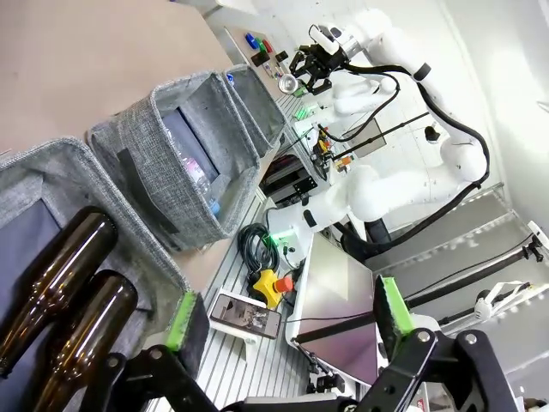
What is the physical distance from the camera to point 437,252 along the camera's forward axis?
3064mm

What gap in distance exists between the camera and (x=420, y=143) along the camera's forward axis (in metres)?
3.034

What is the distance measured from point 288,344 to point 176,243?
0.525 m

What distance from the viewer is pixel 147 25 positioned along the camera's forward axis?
0.589 metres

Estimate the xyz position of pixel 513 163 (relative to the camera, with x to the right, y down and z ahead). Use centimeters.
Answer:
(253.5, -50.2, 258.3)

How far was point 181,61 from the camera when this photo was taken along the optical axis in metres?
0.674

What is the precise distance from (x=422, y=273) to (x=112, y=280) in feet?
10.762

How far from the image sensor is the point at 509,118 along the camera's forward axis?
2.288 metres

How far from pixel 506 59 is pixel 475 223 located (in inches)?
74.02

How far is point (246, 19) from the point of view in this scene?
8.712 ft

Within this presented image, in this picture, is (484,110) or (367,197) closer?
(367,197)

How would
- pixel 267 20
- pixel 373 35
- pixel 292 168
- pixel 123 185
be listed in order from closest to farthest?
1. pixel 123 185
2. pixel 373 35
3. pixel 292 168
4. pixel 267 20

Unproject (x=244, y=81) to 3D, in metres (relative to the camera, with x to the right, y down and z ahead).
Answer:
(-0.095, -0.399, 0.903)

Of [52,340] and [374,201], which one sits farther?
[374,201]

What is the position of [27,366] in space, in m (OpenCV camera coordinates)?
(-0.222, 0.140, 0.187)

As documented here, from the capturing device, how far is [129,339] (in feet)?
0.991

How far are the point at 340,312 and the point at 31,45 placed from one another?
1080 mm

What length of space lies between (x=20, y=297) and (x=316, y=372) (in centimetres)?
79.8

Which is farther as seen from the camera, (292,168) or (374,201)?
(292,168)

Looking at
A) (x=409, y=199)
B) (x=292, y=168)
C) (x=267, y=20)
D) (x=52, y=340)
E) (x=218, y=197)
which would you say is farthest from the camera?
(x=267, y=20)

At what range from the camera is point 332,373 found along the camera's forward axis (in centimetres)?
79.5

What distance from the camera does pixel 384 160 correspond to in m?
3.199

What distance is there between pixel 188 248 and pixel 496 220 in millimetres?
3604
